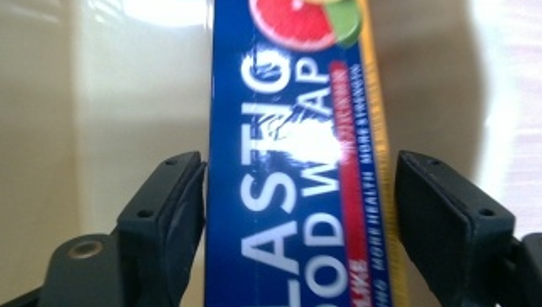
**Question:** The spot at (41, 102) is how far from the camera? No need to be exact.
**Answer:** 18 cm

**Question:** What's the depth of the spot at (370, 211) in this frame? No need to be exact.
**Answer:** 9 cm

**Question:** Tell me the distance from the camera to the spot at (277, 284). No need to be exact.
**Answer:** 8 cm

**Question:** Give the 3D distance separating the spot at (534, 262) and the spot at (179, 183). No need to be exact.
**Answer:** 7 cm

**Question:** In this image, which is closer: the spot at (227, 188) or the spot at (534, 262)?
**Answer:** The spot at (534, 262)

